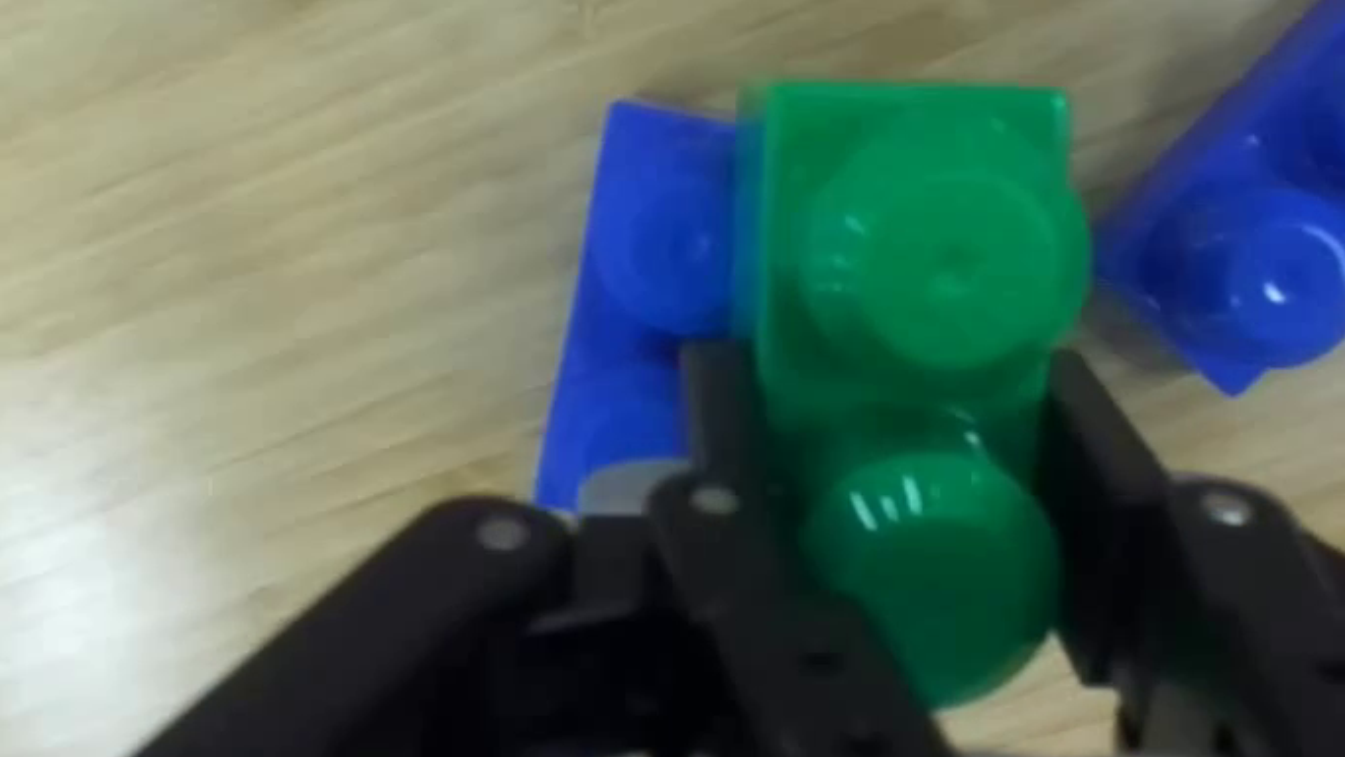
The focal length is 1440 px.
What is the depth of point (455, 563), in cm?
11.4
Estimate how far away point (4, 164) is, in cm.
25.8
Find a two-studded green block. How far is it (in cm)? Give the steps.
Position in the image: (907, 203)
Opposite edges: (761, 394), (1041, 394)
Size in the image = 1041 - 761 = 280 px
True size ~ 3.0 cm
Distance from the camera = focal length * true size / size in the image = 1440 * 3.0 / 280 = 15.4 cm
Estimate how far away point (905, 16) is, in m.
0.242
